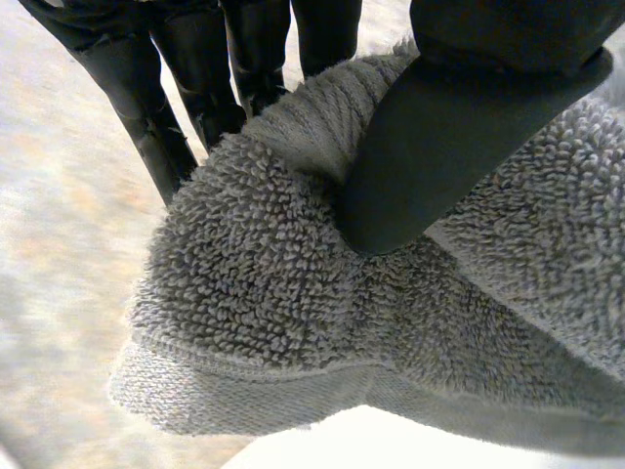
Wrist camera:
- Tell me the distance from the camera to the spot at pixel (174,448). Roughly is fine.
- about 56 centimetres
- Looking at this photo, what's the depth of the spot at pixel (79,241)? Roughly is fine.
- about 53 centimetres
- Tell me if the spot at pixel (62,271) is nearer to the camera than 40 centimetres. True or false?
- false
